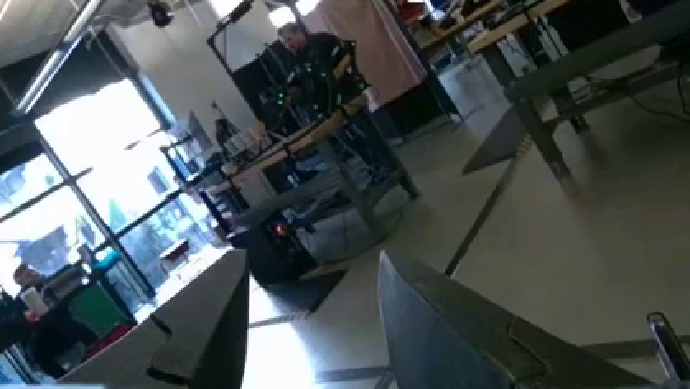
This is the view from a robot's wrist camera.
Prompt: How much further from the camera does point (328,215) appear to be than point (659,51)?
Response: 1.57 m.

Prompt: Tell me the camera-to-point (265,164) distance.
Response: 4.11 m.

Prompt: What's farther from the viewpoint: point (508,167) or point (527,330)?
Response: Point (508,167).

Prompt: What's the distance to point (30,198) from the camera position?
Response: 4.86 m.

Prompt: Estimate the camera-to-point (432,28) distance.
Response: 5.45 m.

